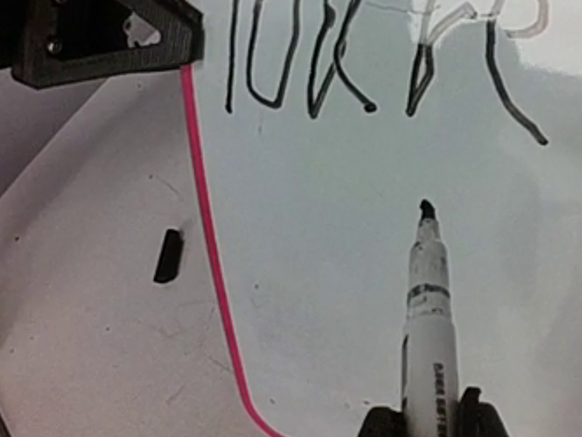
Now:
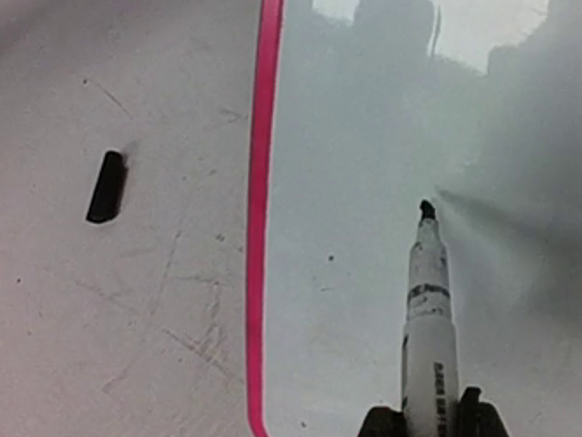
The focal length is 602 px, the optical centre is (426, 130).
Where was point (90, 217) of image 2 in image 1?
[156, 279]
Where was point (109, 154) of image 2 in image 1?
[169, 231]
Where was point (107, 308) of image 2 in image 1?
[168, 343]
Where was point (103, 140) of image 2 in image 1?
[165, 221]
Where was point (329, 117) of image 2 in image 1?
[235, 207]
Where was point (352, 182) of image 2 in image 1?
[255, 244]
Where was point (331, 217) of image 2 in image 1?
[250, 266]
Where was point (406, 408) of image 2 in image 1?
on the gripper
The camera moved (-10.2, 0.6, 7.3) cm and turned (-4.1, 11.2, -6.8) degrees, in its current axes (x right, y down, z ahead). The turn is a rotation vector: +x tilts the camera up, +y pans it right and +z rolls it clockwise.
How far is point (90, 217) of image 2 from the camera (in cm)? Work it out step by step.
Match in image 1: (156, 279)
Lens distortion: too large to triangulate
Depth ≈ 28.5 cm
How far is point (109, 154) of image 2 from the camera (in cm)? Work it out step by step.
Match in image 1: (169, 231)
Lens distortion: too large to triangulate
Depth ≈ 30.4 cm
